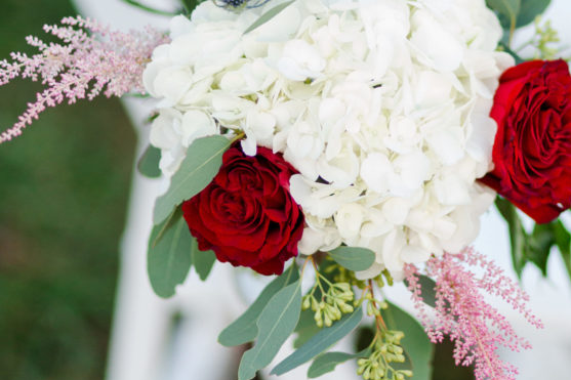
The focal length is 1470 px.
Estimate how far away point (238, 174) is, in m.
0.694
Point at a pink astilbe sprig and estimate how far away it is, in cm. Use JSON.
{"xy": [477, 327], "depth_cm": 70.3}
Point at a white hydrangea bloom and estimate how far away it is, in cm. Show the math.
Pixel: (351, 101)
Opposite edges: (160, 46), (492, 144)
Apparent size = √((492 − 160)² + (144 − 46)²) = 346 px
Real size ≈ 16.5 cm
Distance = focal length × real size / apparent size = 1470 × 16.5 / 346 = 70.1 cm
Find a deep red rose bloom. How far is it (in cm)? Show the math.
Pixel: (542, 139)
Opposite edges: (542, 61), (542, 221)
Apparent size = 221 − 61 = 160 px
Real size ≈ 7.7 cm
Distance = focal length × real size / apparent size = 1470 × 7.7 / 160 = 70.7 cm
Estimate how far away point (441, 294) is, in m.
0.712
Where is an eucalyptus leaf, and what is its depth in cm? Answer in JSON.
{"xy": [272, 330], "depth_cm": 71.1}
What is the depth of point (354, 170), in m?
0.688
